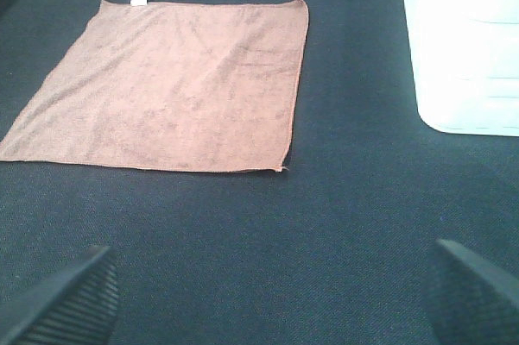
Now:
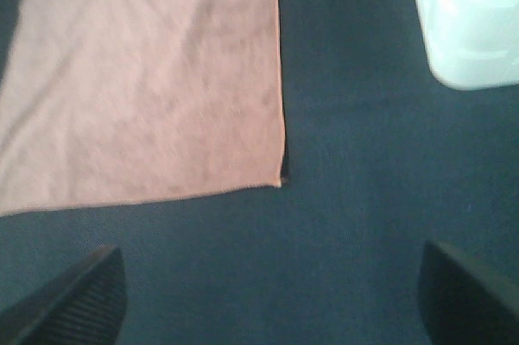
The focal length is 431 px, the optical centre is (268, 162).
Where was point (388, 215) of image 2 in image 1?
[369, 213]
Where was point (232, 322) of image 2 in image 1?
[210, 281]
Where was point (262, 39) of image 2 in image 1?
[285, 75]
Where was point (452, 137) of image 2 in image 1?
[429, 165]
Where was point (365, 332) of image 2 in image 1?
[335, 306]
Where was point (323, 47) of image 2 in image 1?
[333, 89]
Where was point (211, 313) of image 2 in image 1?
[191, 271]
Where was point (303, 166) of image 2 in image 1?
[302, 166]
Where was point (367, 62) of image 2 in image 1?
[367, 104]
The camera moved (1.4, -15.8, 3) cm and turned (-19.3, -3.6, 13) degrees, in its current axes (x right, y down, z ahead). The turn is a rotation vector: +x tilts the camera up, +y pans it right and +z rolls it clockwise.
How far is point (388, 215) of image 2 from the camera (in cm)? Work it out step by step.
In image 1: (369, 213)
Lens distortion: small
Corrected for the turn = (369, 213) rotated by (19.3, 3.6, -13) degrees = (394, 38)
Parallax in y = 38 − 215 = -177 px
Pixels from centre = 38 − 162 = -124 px
Depth = (focal length × move down − pixels from centre × move ahead) / parallax = (431 × (-15.8) − (-124) × 3) / (-177) = (-6809.8 − (-372)) / (-177) = -6437.8 / (-177) = 36.4 cm
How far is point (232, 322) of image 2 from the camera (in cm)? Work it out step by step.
In image 1: (210, 281)
Lens distortion: small
Corrected for the turn = (210, 281) rotated by (19.3, 3.6, -13) degrees = (250, 140)
Parallax in y = 140 − 322 = -182 px
Pixels from centre = 140 − 162 = -22 px
Depth = (focal length × move down − pixels from centre × move ahead) / parallax = (431 × (-15.8) − (-22) × 3) / (-182) = (-6809.8 − (-66)) / (-182) = -6743.8 / (-182) = 37.1 cm
